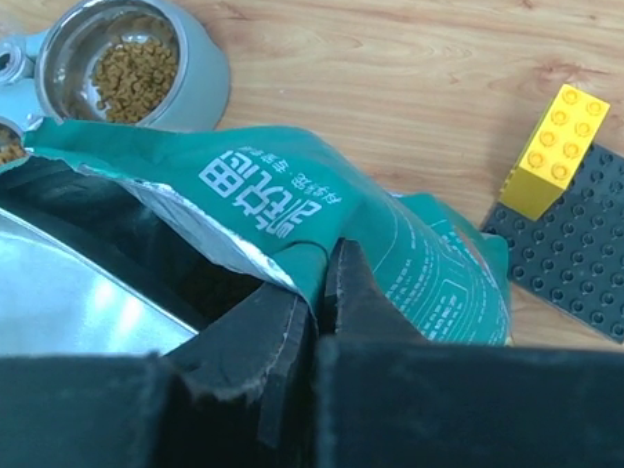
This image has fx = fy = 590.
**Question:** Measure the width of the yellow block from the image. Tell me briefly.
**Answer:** About 0.033 meters, judging by the image.

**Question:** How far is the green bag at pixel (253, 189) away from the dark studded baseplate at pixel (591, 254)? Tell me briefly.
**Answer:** Estimated: 0.375 meters.

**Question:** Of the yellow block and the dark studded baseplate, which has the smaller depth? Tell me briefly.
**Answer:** Looks like the yellow block.

